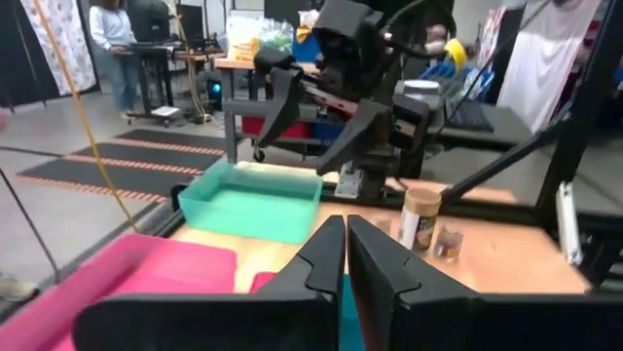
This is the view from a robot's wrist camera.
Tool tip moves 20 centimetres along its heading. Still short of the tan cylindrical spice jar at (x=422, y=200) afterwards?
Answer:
yes
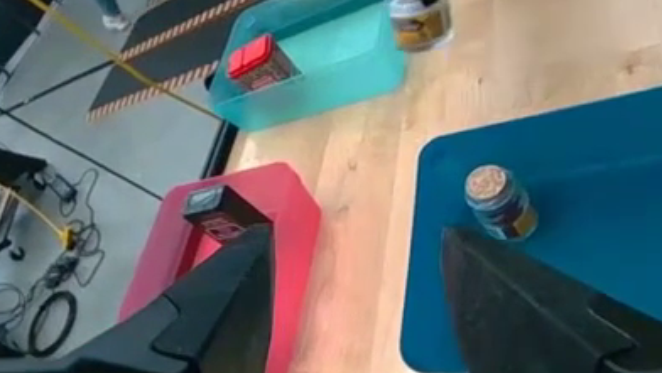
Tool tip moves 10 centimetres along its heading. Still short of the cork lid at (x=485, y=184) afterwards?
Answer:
yes
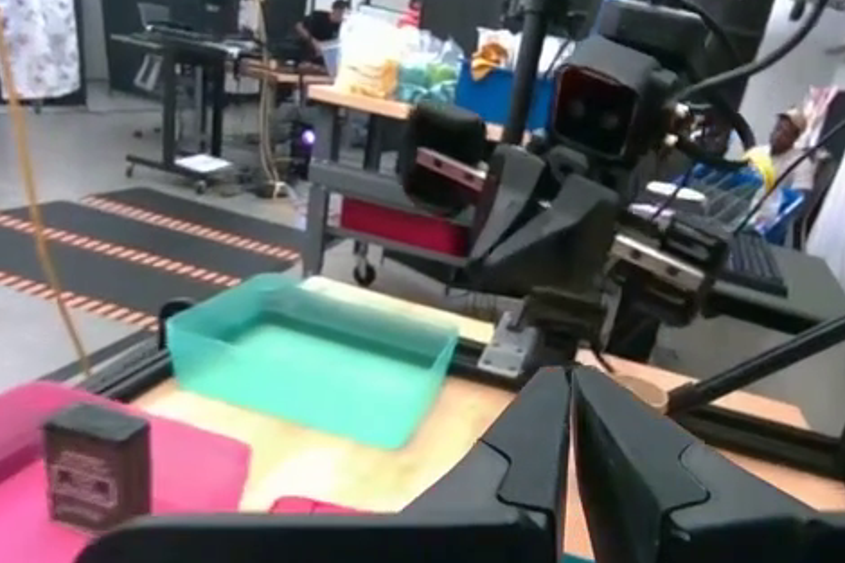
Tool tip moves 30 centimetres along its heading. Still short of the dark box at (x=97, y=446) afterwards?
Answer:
no
